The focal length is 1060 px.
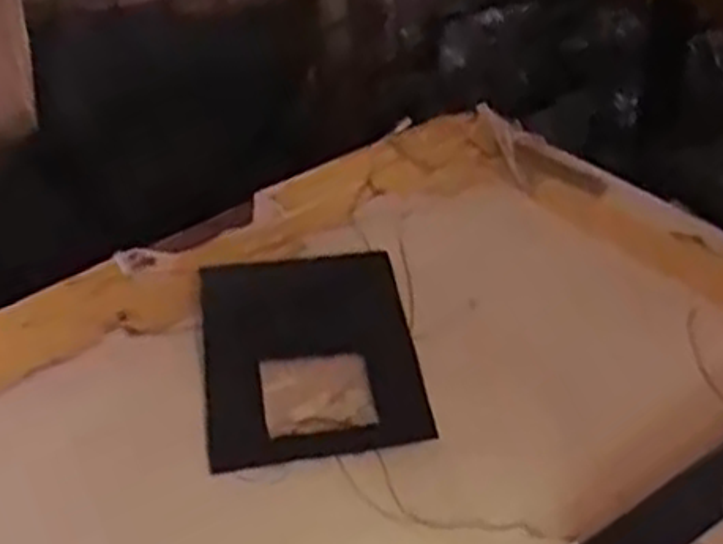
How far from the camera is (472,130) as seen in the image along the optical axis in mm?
619

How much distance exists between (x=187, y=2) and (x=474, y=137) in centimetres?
54.9

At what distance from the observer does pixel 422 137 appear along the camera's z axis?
0.610 m

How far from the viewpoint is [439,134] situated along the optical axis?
0.613 m

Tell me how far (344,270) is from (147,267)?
9.6 centimetres

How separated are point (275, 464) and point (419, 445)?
5.6cm

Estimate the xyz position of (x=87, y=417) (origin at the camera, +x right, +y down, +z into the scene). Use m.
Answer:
(-0.114, 0.061, 0.447)

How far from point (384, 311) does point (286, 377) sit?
0.063m

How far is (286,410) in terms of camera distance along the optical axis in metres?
0.432

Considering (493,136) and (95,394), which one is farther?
(493,136)

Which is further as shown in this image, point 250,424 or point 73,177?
point 73,177

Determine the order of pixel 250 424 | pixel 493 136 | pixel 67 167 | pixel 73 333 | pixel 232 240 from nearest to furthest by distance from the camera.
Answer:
pixel 250 424
pixel 73 333
pixel 232 240
pixel 493 136
pixel 67 167

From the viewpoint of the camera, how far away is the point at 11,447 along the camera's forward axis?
1.404ft

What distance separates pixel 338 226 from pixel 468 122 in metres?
0.127

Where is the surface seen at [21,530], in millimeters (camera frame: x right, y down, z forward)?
(-126, 96, 401)

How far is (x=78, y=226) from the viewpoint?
0.966 metres

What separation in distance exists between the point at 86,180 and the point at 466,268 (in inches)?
19.47

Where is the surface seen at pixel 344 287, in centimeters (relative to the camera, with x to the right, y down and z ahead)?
(-0.8, 0.8, 51.1)

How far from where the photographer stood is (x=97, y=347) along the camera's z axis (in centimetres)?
46.3

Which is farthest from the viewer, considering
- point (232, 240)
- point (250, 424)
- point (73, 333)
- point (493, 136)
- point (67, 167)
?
point (67, 167)

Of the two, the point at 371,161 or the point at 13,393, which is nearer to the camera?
the point at 13,393

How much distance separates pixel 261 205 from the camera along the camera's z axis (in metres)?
0.558

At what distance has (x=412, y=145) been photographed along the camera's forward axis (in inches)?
23.77
